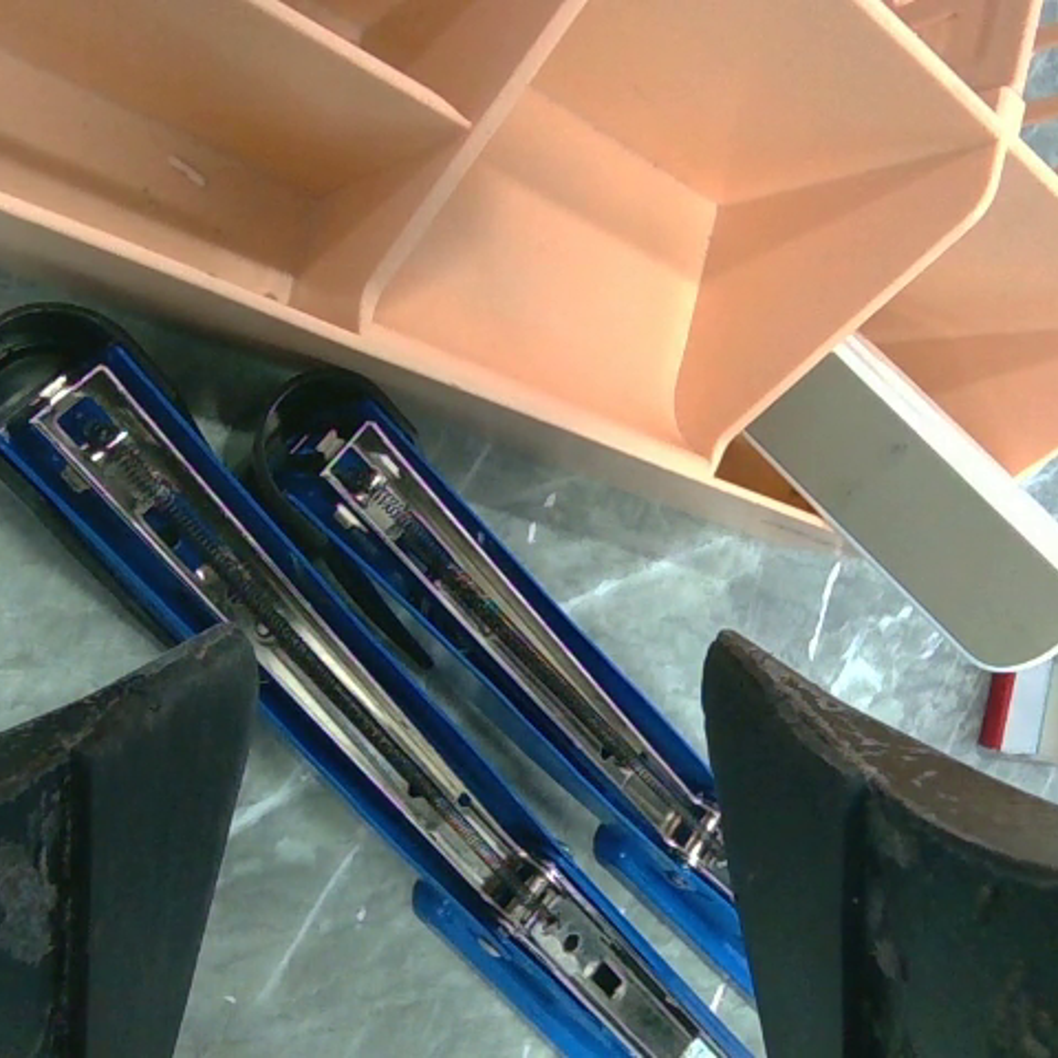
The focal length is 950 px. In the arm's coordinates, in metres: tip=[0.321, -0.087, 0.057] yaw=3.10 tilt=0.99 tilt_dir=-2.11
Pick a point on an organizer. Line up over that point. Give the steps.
Organizer: at (565, 208)
Going straight down, the gripper lands at: (375, 619)
Gap right in the picture ≈ 0.034 m
Gap up in the picture ≈ 0.078 m
Picture right, in the arm's axes = (cos(yaw), sin(yaw)) = (cos(3.10), sin(3.10)) = (-0.999, 0.042)
Picture up, in the arm's axes = (-sin(yaw), cos(yaw)) = (-0.042, -0.999)
Move = gap right × picture right + gap up × picture up = 0.034 × (-0.999, 0.042) + 0.078 × (-0.042, -0.999) = (-0.037, -0.076) m
Goal = tip + move = (0.321, -0.087) + (-0.037, -0.076) = (0.284, -0.163) m
Length of the move = √((-0.037)² + (-0.076)²) = 0.085 m
Lined up before the move (within 0.02 m)? 0.085 ≥ 0.02, so no
